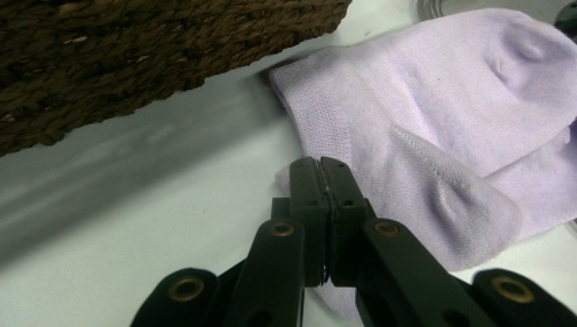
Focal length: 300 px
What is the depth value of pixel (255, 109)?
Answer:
about 128 mm
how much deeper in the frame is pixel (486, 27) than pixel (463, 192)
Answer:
about 57 mm
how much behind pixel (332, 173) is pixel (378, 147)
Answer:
about 22 mm
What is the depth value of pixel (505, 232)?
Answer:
about 106 mm
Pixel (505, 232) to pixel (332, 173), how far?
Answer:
about 72 mm
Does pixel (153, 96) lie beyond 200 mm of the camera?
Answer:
no
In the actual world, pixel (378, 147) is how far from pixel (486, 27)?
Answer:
about 114 mm
